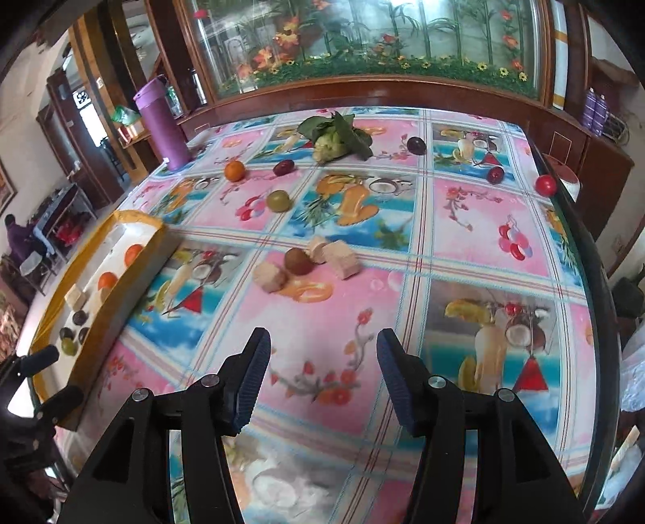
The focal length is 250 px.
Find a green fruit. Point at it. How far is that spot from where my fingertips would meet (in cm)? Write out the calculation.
Where the fingertips would meet: at (322, 337), depth ≈ 12.9 cm
Green fruit: at (279, 200), depth ≈ 25.3 cm
Forward = object depth − fingertip depth = 25.3 − 12.9 = 12.4 cm
Right of the fingertips ≈ -4.5 cm
Down from the fingertips ≈ -10.9 cm
Distance = √(forward² + right² + down²) = √(12.4² + (-4.5)² + (-10.9)²) = 17.1 cm
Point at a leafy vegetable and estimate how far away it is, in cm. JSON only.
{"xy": [334, 137], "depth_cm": 29.6}
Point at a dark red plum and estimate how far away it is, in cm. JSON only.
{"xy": [284, 167], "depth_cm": 30.8}
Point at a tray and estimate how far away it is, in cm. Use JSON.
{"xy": [132, 282], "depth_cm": 20.9}
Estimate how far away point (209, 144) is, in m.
0.484
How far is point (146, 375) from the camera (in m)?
0.168
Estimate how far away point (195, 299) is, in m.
0.211
